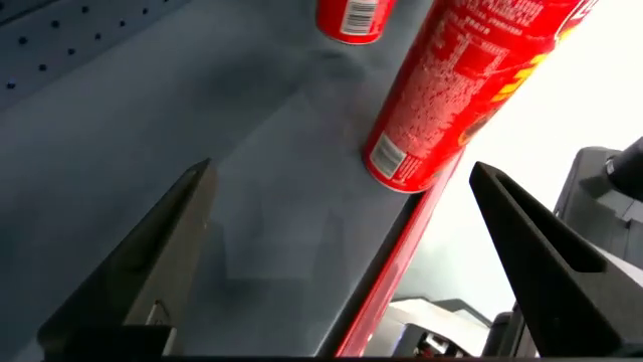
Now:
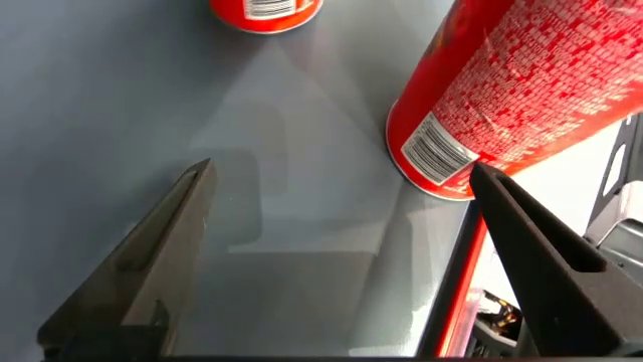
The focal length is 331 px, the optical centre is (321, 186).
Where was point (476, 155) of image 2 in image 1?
[405, 154]
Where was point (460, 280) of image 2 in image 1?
[398, 235]
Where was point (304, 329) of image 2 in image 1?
[301, 243]
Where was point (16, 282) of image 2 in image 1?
[143, 194]
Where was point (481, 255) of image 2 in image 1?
[413, 224]
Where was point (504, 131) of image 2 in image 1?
[414, 138]
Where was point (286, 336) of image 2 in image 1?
[290, 245]
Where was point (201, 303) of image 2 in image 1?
[244, 220]
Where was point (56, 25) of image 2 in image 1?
[180, 67]
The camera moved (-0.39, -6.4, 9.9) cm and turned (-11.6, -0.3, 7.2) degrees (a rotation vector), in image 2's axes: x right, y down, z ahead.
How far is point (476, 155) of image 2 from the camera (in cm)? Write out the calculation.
In image 1: (405, 154)
Lens distortion: small
With the camera's turn undone = (405, 154) rotated by (11.6, 0.3, -7.2) degrees = (401, 73)
Parallax in y = 73 − 155 = -82 px
Pixels from centre = 73 − 186 = -113 px
Depth = (focal length × move down − pixels from centre × move ahead) ÷ parallax = (331 × (-6.4) − (-113) × 9.9) ÷ (-82) = (-2118.4 − (-1118.7)) ÷ (-82) = -999.7 ÷ (-82) = 12.2 cm
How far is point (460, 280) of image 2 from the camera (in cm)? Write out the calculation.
In image 1: (398, 235)
Lens distortion: small
With the camera's turn undone = (398, 235) rotated by (11.6, 0.3, -7.2) degrees = (401, 158)
Parallax in y = 158 − 280 = -122 px
Pixels from centre = 158 − 186 = -28 px
Depth = (focal length × move down − pixels from centre × move ahead) ÷ parallax = (331 × (-6.4) − (-28) × 9.9) ÷ (-122) = (-2118.4 − (-277.2)) ÷ (-122) = -1841.2 ÷ (-122) = 15.1 cm
